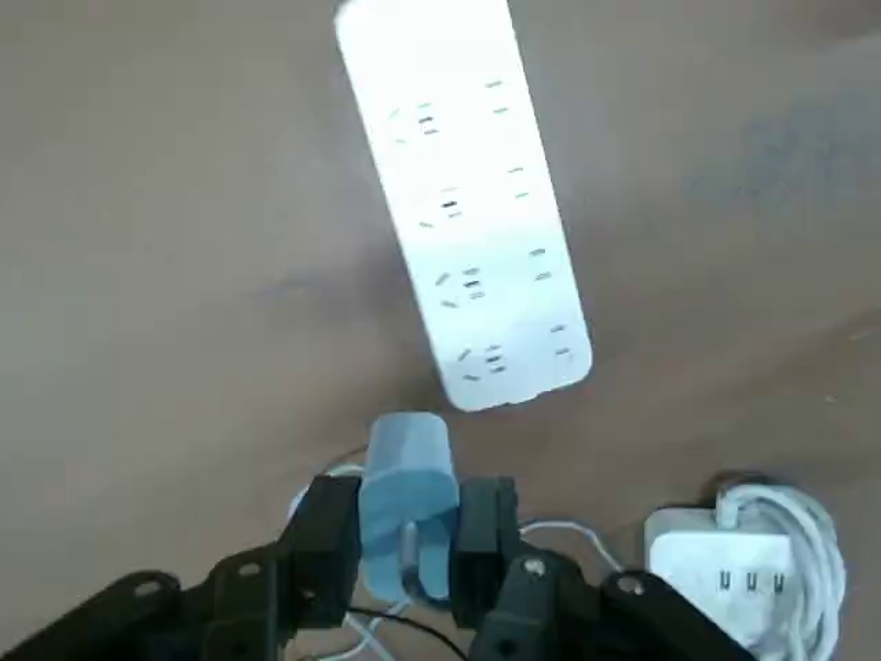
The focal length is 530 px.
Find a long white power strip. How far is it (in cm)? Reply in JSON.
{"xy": [432, 65], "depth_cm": 25.3}
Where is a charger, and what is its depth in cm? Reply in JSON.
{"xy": [757, 561], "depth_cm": 29.8}
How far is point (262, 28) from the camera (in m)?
0.268
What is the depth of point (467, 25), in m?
0.251
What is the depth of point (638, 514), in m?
0.332
